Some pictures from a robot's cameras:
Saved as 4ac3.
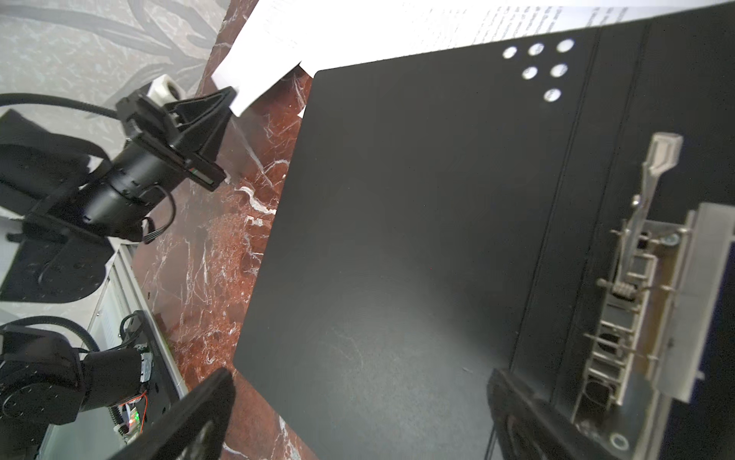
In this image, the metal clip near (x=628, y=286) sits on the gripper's right.
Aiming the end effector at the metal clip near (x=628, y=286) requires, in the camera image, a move up.
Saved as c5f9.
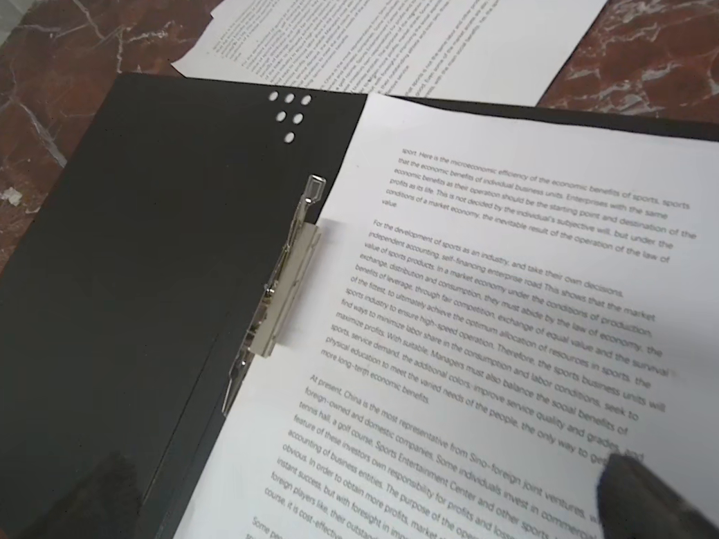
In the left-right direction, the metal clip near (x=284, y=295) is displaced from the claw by 39 millimeters to the left.
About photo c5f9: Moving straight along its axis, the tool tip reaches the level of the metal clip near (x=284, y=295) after 141 millimeters.
